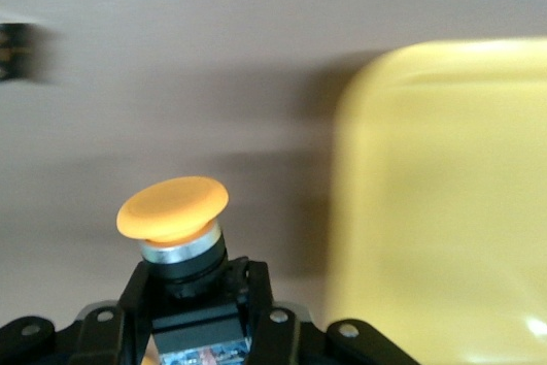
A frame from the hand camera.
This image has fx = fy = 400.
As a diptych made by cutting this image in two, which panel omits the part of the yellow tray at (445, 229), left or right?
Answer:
left
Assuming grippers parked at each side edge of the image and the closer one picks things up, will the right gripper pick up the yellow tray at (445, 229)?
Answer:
yes
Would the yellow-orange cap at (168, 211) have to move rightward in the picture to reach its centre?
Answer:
yes
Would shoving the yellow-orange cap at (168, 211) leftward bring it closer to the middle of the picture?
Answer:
no
